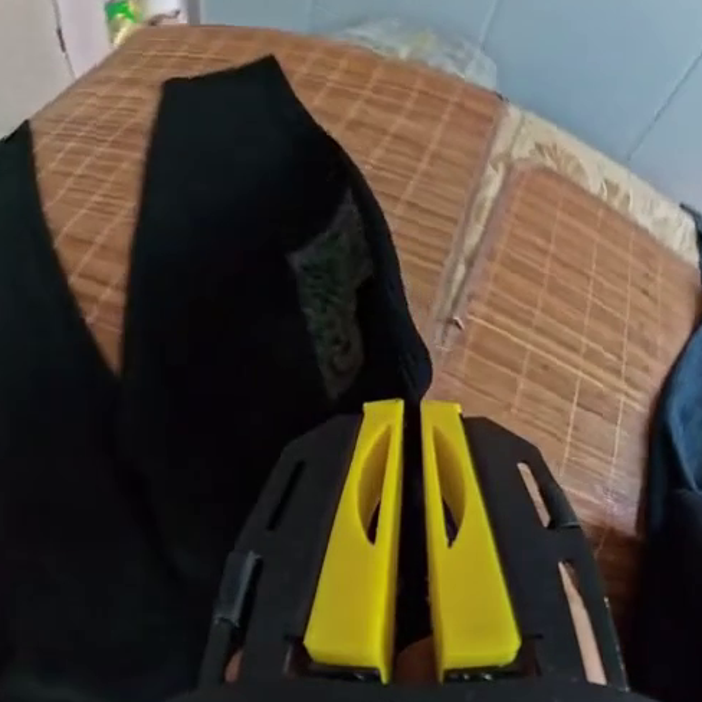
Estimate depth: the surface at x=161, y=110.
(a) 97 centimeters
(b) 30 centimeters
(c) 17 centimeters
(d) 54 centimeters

(d)

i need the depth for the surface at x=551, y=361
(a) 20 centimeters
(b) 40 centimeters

(b)

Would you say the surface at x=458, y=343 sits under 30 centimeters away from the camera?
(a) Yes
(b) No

(b)

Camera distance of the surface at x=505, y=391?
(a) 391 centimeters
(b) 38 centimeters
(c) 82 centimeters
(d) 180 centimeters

(b)

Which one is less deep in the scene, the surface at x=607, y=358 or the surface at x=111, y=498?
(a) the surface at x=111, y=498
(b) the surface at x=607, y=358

(a)

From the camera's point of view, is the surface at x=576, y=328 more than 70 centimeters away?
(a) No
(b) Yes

(a)

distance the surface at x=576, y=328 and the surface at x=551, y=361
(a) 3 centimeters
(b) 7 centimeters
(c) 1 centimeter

(b)

